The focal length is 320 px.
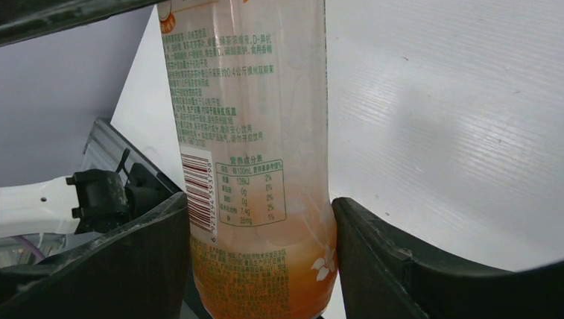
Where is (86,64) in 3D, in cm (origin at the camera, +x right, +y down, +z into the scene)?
(-39.3, -19.1, 62.7)

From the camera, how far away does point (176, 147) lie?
1.777ft

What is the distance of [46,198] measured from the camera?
0.39m

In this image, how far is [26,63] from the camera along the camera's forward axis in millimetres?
556

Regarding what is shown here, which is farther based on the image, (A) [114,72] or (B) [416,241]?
(A) [114,72]

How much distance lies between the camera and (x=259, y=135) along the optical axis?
0.10 m

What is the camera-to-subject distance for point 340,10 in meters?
0.40

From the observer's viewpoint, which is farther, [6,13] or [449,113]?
[449,113]

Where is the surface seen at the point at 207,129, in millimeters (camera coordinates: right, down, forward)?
(-23, -9, 99)

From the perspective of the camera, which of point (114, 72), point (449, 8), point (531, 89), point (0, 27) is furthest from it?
point (114, 72)

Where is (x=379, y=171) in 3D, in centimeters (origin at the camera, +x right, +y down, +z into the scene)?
(10.7, 1.3, 35.7)

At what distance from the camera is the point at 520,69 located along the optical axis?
29.9 cm

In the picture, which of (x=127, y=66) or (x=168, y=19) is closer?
(x=168, y=19)

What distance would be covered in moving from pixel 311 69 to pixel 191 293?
1.563 ft

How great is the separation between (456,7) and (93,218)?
0.49 metres

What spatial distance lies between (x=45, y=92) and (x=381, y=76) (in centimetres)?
61.9

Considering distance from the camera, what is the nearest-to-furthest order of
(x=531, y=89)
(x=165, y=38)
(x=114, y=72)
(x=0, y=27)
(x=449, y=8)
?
(x=0, y=27)
(x=165, y=38)
(x=531, y=89)
(x=449, y=8)
(x=114, y=72)

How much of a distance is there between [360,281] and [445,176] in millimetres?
256

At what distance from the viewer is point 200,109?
0.10 metres

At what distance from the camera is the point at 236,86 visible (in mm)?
94

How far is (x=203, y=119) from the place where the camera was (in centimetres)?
9.9

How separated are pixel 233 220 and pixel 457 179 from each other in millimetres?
281

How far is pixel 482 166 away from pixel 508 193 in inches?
1.23
